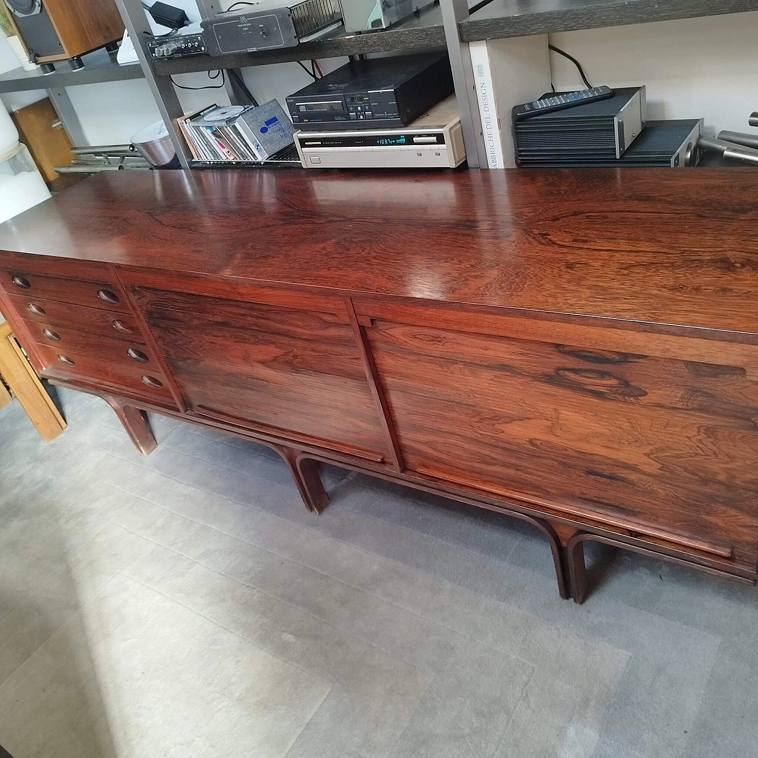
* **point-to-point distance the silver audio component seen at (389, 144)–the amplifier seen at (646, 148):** 60 centimetres
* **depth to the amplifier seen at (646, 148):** 244 centimetres
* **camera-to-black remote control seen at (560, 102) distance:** 250 centimetres
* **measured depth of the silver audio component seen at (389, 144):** 261 centimetres
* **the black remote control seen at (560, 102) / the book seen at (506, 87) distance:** 13 centimetres
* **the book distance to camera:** 252 centimetres
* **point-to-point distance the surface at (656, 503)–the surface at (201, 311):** 115 centimetres
